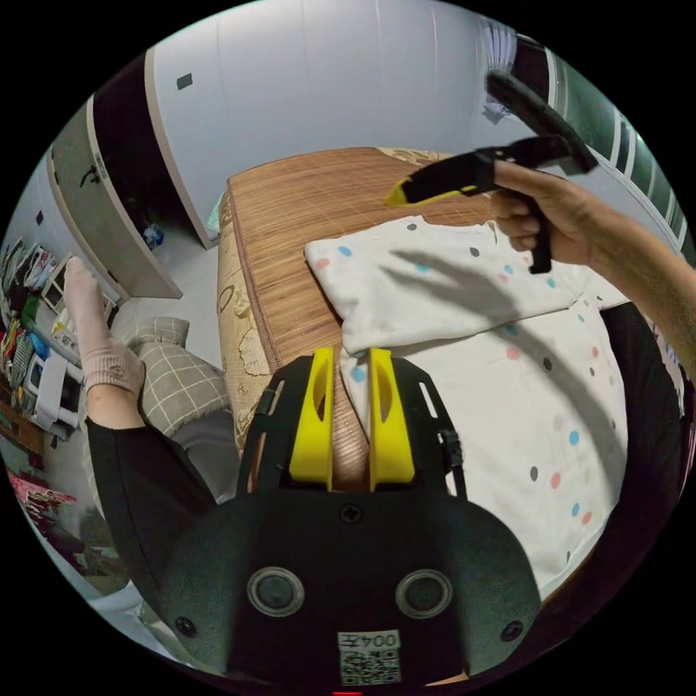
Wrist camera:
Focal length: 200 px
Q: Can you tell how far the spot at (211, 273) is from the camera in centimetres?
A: 157.6 cm
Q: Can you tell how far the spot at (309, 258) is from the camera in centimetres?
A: 36.0 cm
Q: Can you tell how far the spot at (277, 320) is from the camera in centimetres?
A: 31.5 cm
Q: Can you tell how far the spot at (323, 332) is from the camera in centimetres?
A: 30.4 cm
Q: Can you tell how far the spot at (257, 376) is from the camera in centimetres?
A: 27.8 cm
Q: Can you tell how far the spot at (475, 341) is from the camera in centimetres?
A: 29.4 cm
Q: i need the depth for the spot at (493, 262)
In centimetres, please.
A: 38.1 cm
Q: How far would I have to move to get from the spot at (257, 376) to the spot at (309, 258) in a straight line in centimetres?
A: 23.7 cm
